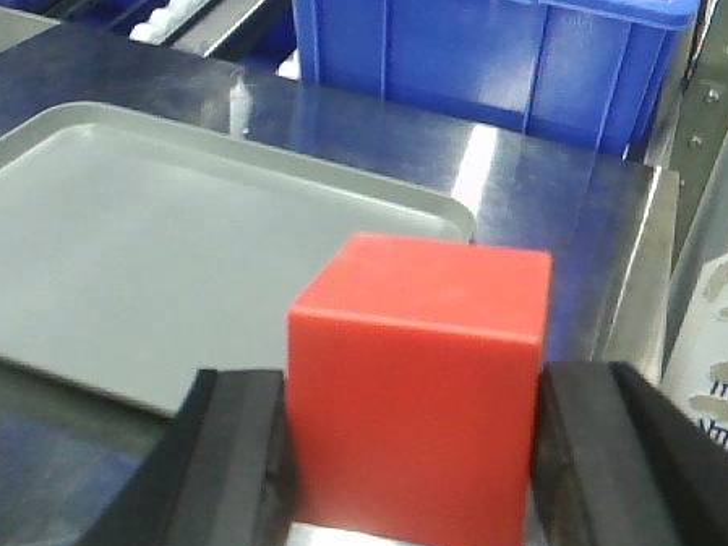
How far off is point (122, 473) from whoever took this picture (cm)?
40.7 cm
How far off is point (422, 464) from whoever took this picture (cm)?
11.3 cm
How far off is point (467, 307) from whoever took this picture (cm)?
11.3 cm
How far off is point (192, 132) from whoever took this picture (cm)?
60.9 cm
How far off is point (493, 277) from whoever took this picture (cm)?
12.6 cm
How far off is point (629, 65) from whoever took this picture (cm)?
60.1 cm
